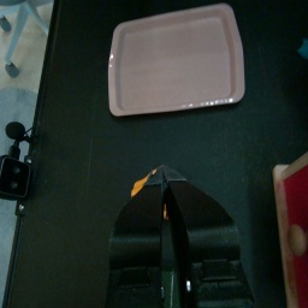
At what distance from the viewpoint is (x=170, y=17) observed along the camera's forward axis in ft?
1.203

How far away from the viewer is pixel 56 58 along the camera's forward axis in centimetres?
39.0

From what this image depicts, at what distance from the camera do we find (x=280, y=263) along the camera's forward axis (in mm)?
231

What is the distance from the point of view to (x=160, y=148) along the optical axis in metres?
0.299

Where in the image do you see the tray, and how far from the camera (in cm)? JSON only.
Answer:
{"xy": [175, 64], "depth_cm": 34.0}

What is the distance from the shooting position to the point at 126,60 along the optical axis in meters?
0.354

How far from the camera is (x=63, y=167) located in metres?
0.313

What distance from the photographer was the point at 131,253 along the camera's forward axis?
71mm

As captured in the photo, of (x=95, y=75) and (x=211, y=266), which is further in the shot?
(x=95, y=75)

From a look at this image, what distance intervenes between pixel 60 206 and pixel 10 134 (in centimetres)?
14.7

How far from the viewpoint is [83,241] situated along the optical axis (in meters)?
0.276

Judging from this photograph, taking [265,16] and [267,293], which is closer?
[267,293]

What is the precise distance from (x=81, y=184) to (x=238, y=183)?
9.41 inches

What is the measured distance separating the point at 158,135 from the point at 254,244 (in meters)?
0.177

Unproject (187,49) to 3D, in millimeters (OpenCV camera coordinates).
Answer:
(59, -142, 346)

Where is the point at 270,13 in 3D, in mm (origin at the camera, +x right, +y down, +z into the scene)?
(214, -194, 348)

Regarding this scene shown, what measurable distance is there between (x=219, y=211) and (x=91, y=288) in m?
0.242

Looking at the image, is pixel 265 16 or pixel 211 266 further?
pixel 265 16
